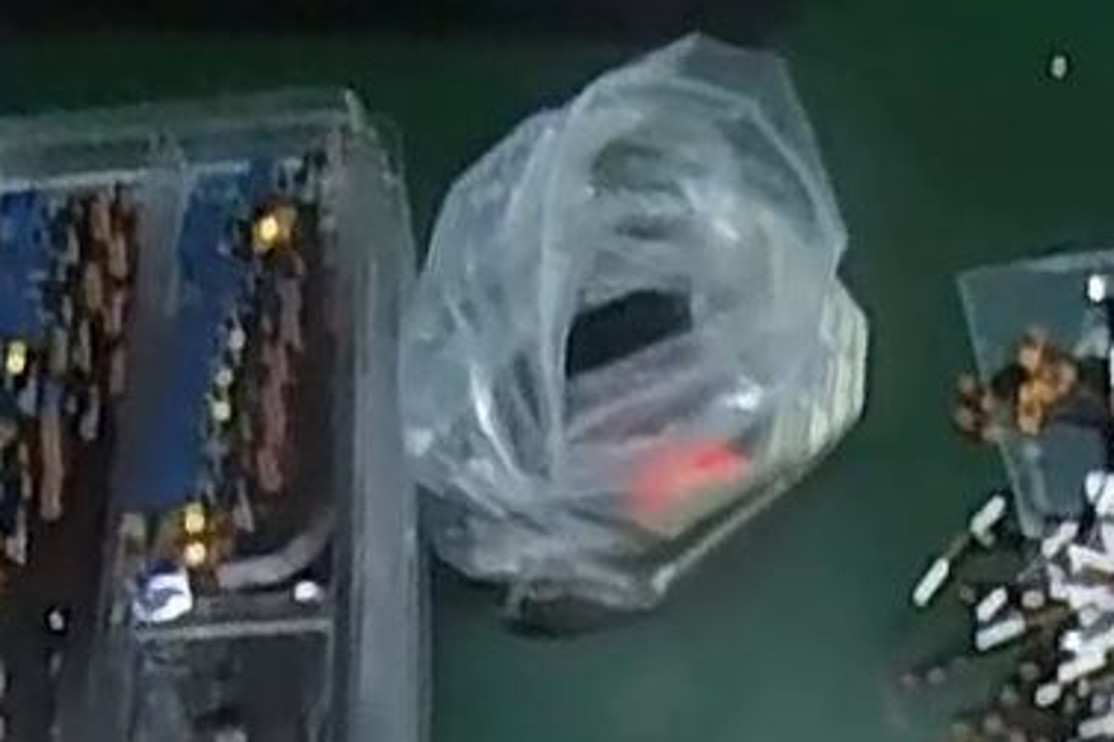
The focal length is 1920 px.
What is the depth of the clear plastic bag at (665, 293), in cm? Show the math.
Edges: (647, 53), (647, 608)
True size: about 12.2 cm
Apparent size = 608 - 53 = 555 px
Depth = focal length * true size / apparent size = 1920 * 12.2 / 555 = 42.2 cm
